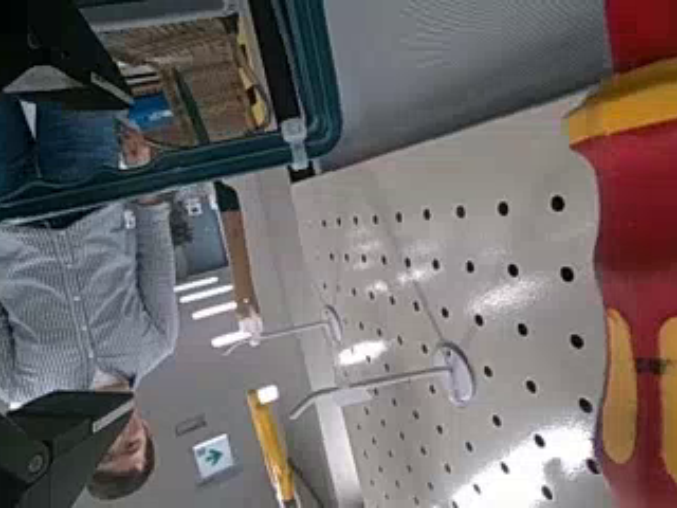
Q: the depth at the striped shirt in millimeters? No need to be exact. Answer in a sentence.
A: Looking through the camera, the striped shirt is about 1447mm away.
Q: Give me the range from the camera to the surface at (290, 320). Answer in millimeters. No need to be exact. Answer in a sentence.
A: Along the camera's viewing axis, the surface at (290, 320) is 2305mm out.
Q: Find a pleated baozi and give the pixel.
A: No pleated baozi in view, so I can't say.
Q: At which pixel can you see a handle, and how far away, in millimeters?
A: (147, 189), 153mm
